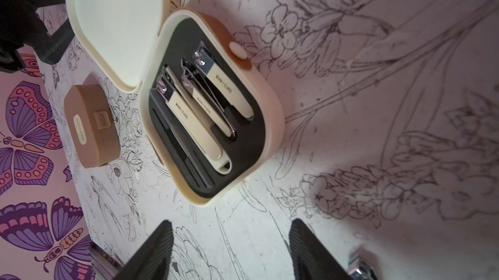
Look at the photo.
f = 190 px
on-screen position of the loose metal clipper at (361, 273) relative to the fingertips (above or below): below
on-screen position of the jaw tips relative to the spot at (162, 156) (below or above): below
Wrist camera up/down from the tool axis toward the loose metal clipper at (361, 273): down
